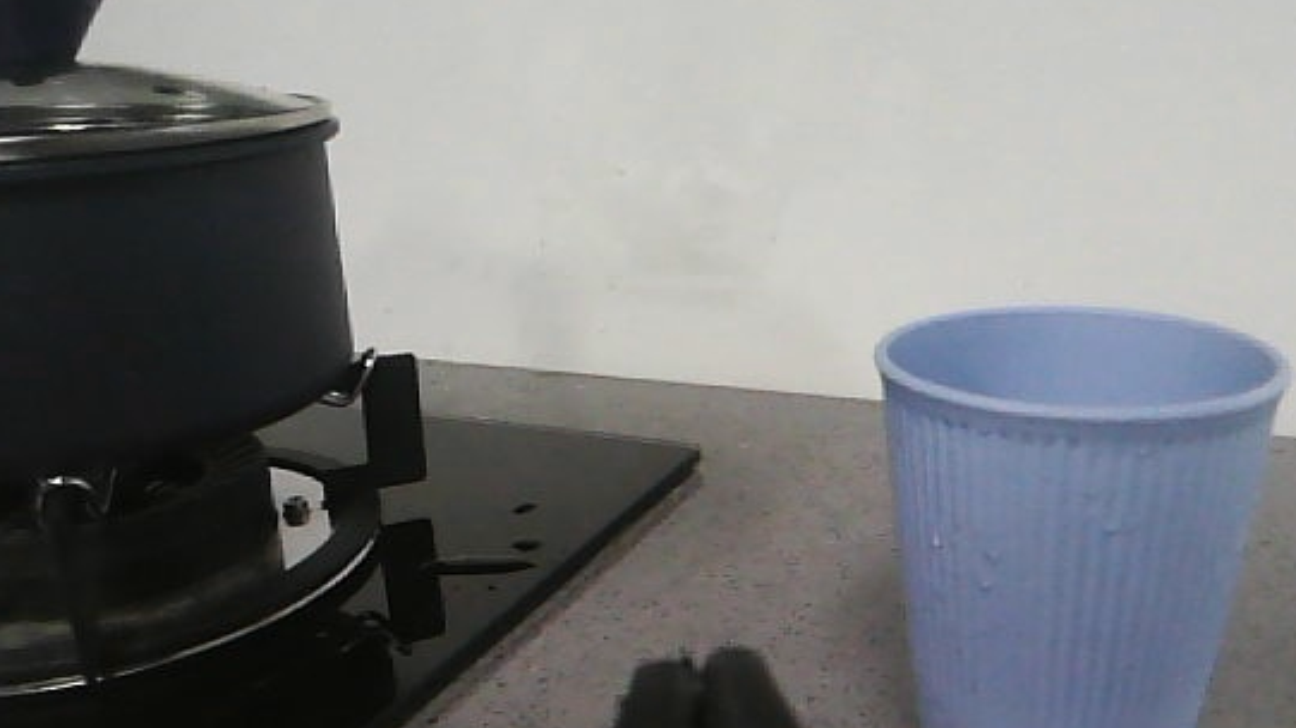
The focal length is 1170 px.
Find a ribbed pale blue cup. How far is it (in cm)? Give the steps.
Position in the image: (1079, 449)
Edges: (906, 581), (1234, 581)
Size in the image = 1234 - 906 = 328 px
True size ≈ 6.4 cm
Distance from the camera = focal length × true size / size in the image = 1170 × 6.4 / 328 = 22.8 cm
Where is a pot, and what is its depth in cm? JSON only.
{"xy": [137, 274], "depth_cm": 30.9}
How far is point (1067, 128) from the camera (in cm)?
50.4
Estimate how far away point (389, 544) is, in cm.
40.7
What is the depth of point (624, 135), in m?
0.585
